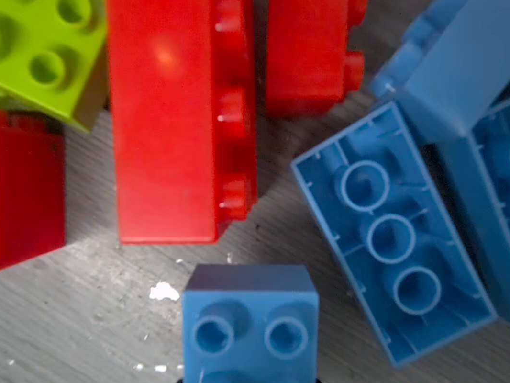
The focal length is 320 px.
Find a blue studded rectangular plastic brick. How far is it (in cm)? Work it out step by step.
Position in the image: (251, 309)
Opposite edges: (183, 380), (315, 380)
Apparent span = 315 − 183 = 132 px
Real span ≈ 3.1 cm
Distance from the camera = focal length × real span ÷ apparent span = 320 × 3.1 ÷ 132 = 7.5 cm
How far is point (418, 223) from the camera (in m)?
0.10
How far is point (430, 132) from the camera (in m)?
0.09
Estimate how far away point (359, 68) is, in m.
0.08
